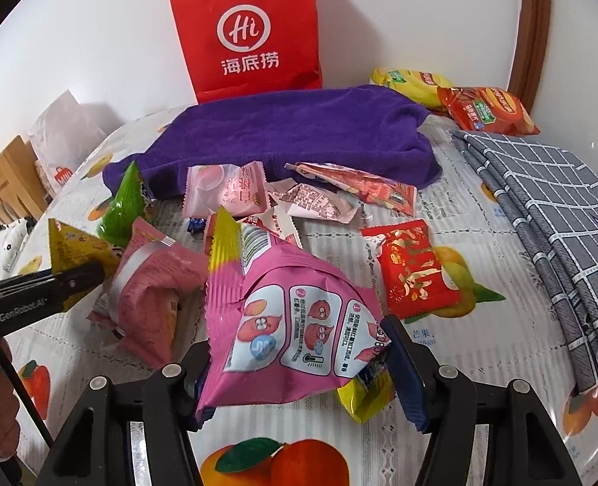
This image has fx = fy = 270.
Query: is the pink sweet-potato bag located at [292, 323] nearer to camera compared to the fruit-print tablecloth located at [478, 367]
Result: Yes.
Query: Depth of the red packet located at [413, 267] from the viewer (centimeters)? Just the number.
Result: 16.3
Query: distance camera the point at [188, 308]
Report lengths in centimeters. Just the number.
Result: 17.9
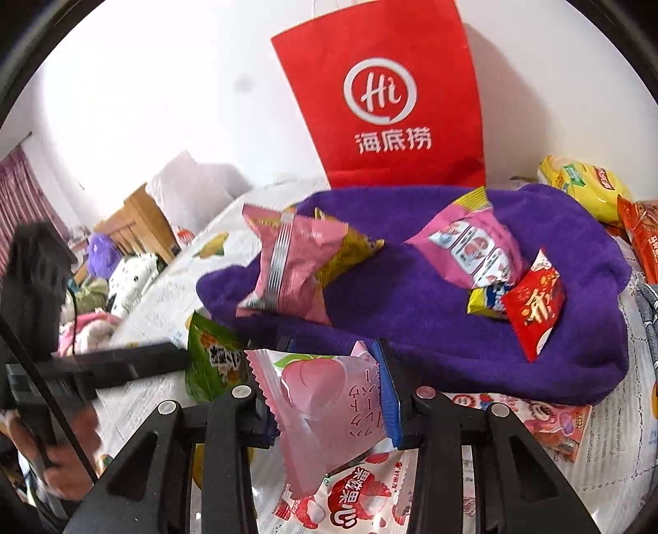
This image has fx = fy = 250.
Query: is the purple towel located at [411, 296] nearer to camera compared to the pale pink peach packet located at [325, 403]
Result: No.
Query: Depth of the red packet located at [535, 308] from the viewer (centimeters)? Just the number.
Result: 12.8
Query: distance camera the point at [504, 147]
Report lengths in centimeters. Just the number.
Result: 29.2
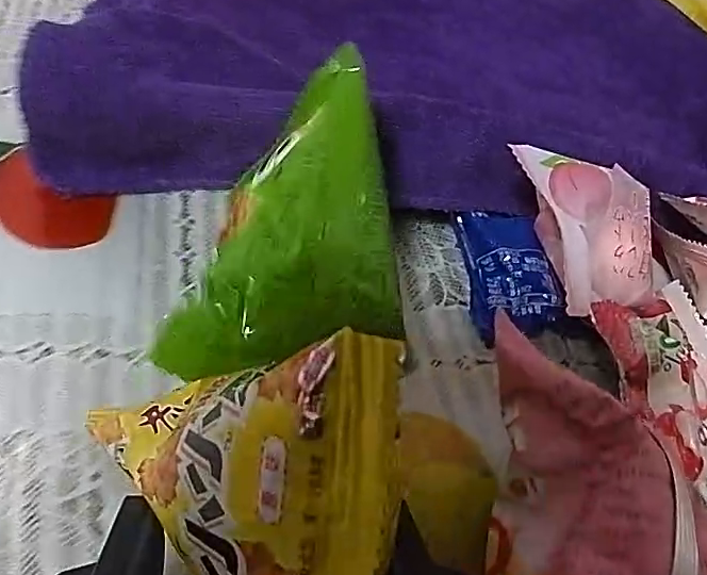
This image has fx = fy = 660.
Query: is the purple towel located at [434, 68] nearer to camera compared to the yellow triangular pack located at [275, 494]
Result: No.
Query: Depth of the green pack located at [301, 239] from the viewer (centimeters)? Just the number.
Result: 13.6
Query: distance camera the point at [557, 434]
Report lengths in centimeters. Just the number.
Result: 13.6
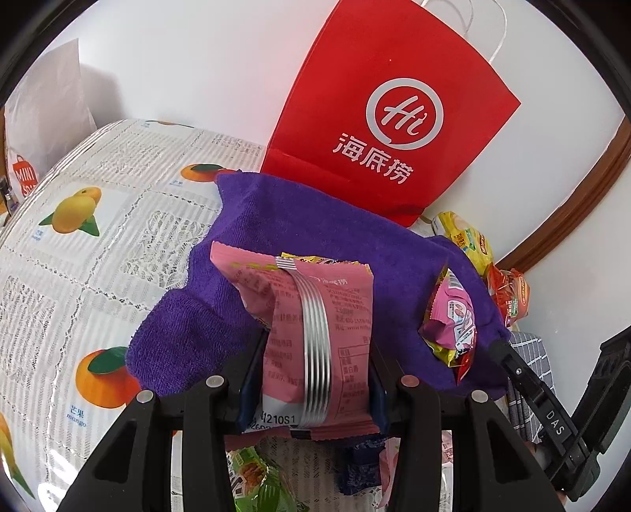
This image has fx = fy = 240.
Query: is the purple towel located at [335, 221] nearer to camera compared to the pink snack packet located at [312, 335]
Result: No.
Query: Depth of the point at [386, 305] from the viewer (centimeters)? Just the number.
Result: 23.9
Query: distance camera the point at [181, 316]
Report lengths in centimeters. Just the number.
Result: 11.0
